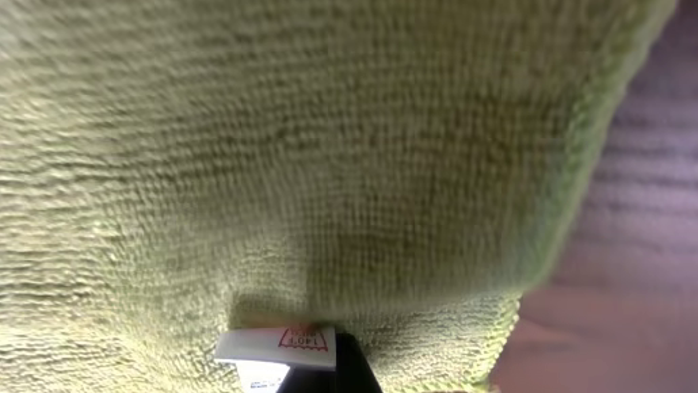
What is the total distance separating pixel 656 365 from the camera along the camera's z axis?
111mm

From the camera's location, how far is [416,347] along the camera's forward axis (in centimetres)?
10.0

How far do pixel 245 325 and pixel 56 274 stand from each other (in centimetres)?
3.6

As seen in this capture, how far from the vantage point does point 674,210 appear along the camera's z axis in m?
0.074

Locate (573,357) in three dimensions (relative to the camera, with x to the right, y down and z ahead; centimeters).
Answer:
(5.3, 3.8, 10.6)

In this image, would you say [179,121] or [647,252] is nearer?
[179,121]

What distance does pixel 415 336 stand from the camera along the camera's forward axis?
0.097 m

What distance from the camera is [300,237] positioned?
0.074 metres

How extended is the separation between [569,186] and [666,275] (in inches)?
1.40

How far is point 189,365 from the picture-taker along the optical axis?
96 millimetres

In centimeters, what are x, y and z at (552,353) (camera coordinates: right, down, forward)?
(4.7, 3.7, 10.4)

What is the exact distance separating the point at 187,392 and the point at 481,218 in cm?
8.3

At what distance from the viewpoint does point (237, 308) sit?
8.5 centimetres

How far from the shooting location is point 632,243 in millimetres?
79

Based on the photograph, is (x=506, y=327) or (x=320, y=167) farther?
(x=506, y=327)

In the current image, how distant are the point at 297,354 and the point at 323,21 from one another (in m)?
0.057

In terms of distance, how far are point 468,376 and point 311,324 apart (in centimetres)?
4.6

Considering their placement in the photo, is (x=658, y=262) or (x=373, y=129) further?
(x=658, y=262)

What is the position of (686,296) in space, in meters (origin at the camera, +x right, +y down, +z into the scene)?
(0.068, 0.020, 0.091)

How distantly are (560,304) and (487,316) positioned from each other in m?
0.015

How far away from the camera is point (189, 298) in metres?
0.082
